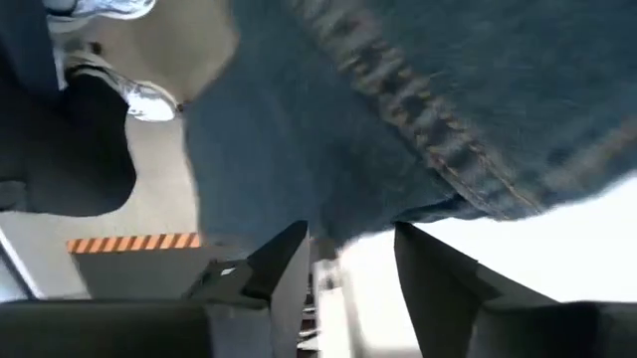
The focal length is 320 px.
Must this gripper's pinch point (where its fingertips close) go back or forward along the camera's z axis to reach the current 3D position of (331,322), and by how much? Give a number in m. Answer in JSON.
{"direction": "forward", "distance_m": 0.137}

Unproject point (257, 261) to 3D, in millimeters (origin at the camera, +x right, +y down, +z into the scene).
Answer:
(-14, 19, 74)

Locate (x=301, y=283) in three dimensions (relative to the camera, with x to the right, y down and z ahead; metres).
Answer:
(-0.005, 0.027, 0.085)

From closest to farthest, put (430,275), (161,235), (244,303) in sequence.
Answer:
(244,303), (430,275), (161,235)

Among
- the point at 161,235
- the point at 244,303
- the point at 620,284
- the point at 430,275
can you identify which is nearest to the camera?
the point at 244,303

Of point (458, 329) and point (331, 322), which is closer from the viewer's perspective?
point (458, 329)

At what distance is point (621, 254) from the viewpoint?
229 mm

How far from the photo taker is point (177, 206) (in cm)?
112.9

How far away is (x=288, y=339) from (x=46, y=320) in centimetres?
5.0

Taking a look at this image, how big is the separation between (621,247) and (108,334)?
0.31m

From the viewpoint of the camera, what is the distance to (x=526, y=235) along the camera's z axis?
0.23m

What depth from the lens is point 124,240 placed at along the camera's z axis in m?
1.21

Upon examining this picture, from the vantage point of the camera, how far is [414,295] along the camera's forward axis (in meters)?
0.09

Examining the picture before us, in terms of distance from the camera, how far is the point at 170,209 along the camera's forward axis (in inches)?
44.79

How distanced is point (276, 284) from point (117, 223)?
1345 millimetres

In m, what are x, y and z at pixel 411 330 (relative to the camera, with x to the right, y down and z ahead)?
(0.079, 0.128, 0.273)

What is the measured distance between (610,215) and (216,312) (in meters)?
0.28

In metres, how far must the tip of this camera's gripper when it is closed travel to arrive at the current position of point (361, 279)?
0.17

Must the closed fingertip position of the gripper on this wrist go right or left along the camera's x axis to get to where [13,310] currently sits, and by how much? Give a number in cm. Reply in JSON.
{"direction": "left", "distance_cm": 4.3}

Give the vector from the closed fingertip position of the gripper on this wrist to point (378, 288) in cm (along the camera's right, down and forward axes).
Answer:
(3.8, 7.1, 15.5)

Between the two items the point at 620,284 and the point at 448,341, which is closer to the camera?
the point at 448,341

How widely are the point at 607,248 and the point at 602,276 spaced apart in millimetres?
25

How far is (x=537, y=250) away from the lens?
236 mm

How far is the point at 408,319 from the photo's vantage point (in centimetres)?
26.9

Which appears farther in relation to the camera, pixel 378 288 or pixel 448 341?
pixel 378 288

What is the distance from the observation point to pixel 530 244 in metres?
0.24
